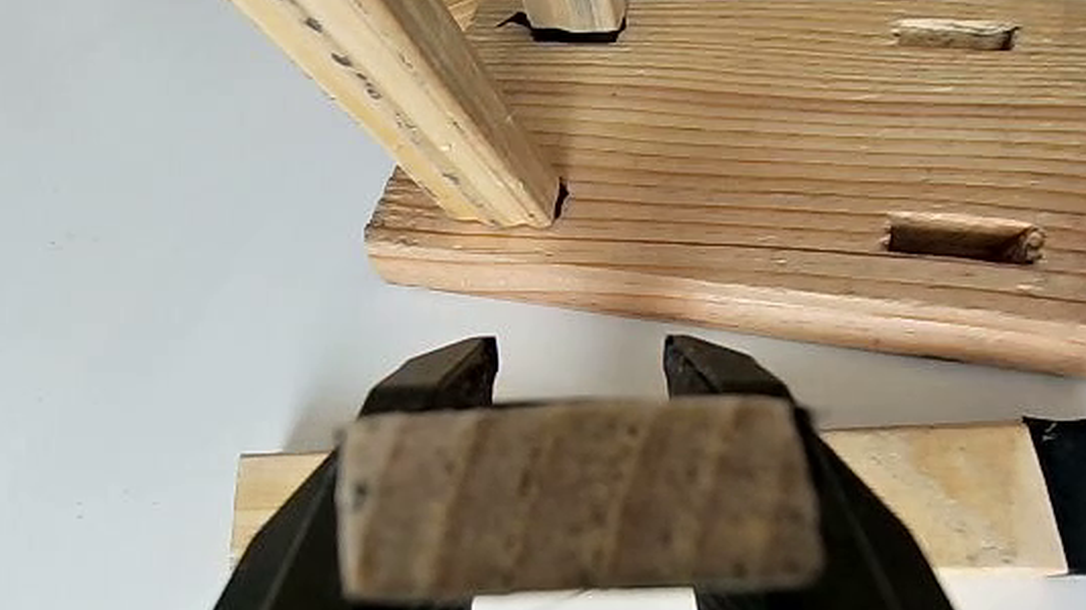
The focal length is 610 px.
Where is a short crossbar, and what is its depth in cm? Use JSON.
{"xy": [582, 497], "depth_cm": 5.7}
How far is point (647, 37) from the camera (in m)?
0.22
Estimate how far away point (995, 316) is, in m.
0.15
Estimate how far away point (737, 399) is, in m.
0.06
